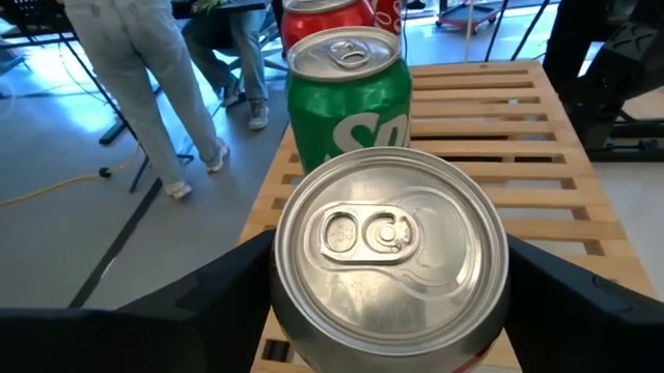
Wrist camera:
Which is closer to the camera if you compare the point at (113, 61) and the green can at (348, 98)? The green can at (348, 98).
i need the depth for the point at (409, 97)
Answer in millimeters. 158 mm.
Is the point at (276, 222) or is the point at (429, 206) the farther one from the camera? The point at (276, 222).
